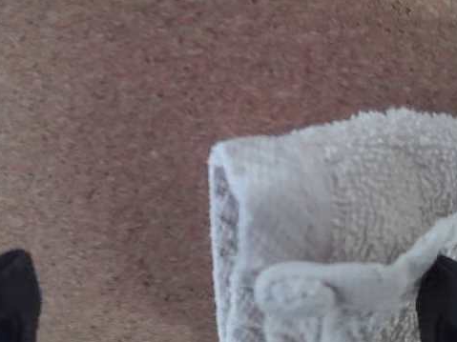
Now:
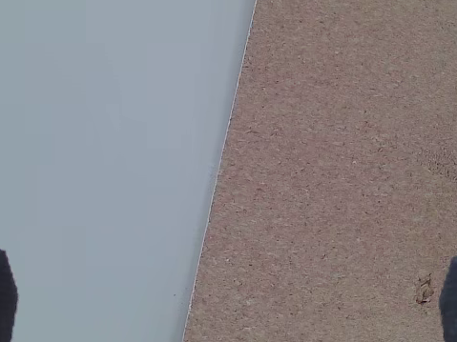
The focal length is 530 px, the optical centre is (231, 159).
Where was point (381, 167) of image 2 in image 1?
out of view
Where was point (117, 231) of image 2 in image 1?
out of view
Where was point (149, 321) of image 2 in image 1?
out of view
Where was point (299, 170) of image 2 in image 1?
[19, 40]
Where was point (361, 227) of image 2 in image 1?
[156, 126]
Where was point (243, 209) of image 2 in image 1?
out of view
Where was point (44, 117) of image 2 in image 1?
out of view
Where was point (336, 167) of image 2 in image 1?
[86, 17]
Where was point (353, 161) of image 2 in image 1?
out of view
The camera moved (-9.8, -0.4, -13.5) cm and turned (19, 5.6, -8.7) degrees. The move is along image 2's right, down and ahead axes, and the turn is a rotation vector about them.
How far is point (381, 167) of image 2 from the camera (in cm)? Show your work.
In image 1: out of view, so can't triangulate
Depth: about 26.2 cm
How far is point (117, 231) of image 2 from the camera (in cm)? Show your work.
In image 1: out of view, so can't triangulate
Depth: about 24.4 cm
